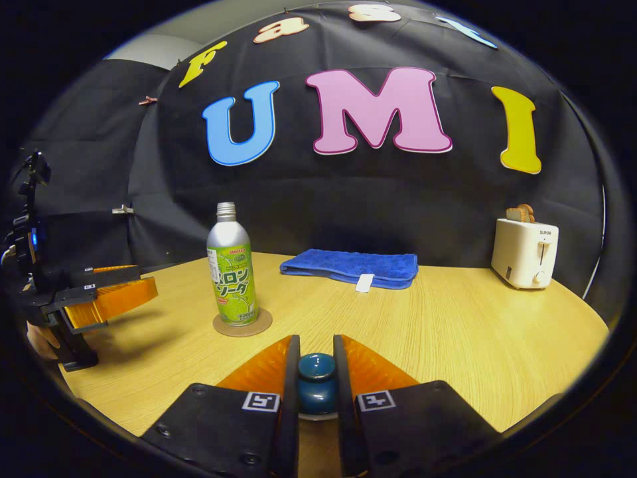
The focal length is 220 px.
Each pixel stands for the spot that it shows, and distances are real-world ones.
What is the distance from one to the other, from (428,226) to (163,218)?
98.9cm

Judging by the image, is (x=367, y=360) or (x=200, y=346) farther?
(x=200, y=346)

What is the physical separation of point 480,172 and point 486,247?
24.4 cm

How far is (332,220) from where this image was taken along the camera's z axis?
62.9 cm

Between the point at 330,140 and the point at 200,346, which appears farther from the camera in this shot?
the point at 330,140

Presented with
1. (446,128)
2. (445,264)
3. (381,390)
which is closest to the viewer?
(381,390)

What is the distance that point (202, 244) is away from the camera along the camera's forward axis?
809mm

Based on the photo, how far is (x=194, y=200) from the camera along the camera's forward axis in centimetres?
78.8

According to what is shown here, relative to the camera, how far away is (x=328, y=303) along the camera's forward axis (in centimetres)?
37.6

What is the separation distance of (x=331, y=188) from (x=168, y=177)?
29.96 inches

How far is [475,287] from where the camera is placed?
376mm

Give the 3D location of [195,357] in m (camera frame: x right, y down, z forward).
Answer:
(-0.149, 0.161, 0.187)

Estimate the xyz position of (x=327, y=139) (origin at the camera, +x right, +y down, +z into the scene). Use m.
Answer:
(0.025, -0.309, 0.525)

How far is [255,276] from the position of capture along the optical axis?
538 millimetres

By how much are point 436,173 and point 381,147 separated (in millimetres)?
162

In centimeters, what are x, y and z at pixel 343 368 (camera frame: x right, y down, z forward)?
(1.3, 7.6, 9.1)

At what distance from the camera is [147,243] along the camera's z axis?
0.680 m

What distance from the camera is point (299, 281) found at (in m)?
0.497

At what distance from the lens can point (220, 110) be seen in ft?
1.838

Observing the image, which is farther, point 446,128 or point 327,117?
point 327,117

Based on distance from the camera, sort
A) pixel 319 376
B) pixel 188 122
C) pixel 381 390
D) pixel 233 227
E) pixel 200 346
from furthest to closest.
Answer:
pixel 188 122
pixel 233 227
pixel 200 346
pixel 319 376
pixel 381 390

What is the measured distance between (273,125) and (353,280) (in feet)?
1.803

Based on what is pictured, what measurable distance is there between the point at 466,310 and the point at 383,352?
19.7 cm
